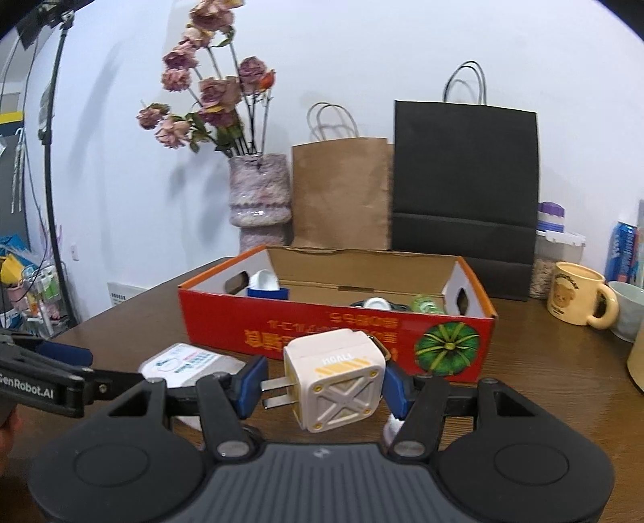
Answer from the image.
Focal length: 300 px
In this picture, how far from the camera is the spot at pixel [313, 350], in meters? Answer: Roughly 0.128 meters.
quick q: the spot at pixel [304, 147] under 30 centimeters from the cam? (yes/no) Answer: No
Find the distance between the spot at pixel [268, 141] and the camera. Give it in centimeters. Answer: Its depth is about 63.6 centimeters.
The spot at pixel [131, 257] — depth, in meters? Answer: Close to 0.969 meters.
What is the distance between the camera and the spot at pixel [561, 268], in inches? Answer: Maybe 14.1 inches.
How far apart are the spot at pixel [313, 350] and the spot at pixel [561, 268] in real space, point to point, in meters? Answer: I get 0.446 meters.
